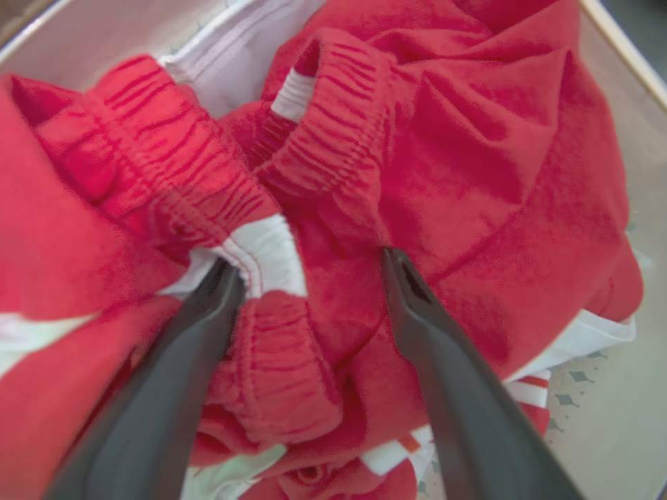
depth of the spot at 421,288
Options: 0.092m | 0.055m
0.092m
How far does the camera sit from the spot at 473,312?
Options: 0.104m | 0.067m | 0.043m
0.104m
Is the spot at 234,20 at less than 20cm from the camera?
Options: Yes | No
Yes
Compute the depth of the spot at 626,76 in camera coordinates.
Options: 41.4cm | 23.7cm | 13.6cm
13.6cm
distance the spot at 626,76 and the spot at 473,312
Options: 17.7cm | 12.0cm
12.0cm
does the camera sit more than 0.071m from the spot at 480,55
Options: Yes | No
Yes
